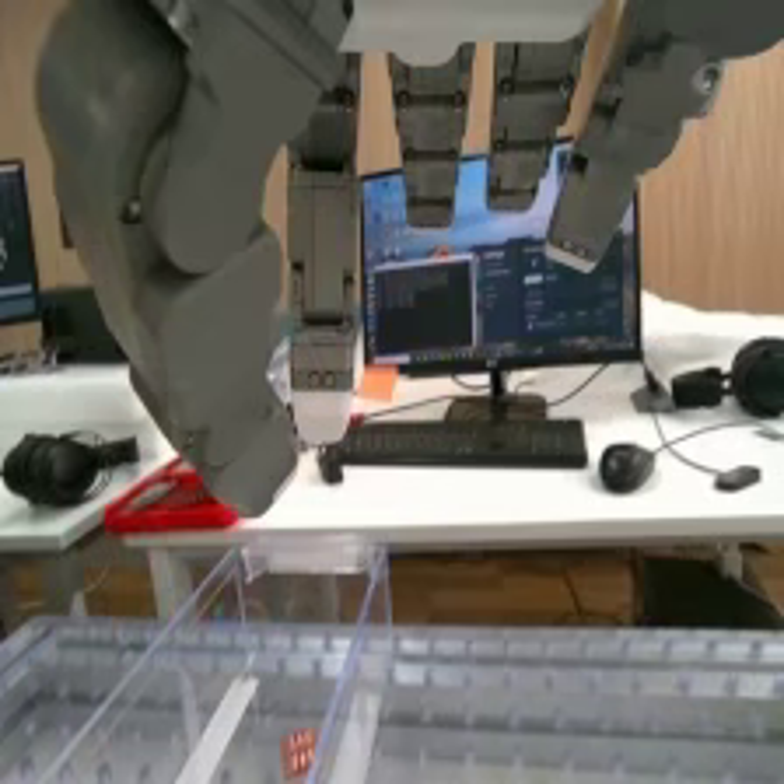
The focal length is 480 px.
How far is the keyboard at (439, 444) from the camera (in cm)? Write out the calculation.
Real span ~ 40.9 cm
Edges: (344, 444), (582, 444)
Span in pixels = 582 - 344 = 238 px
Distance from the camera = focal length * real span / span in pixels = 480 * 40.9 / 238 = 82.5 cm
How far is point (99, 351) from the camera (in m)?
1.08
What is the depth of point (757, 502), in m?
0.58
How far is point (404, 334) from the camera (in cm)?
101.0
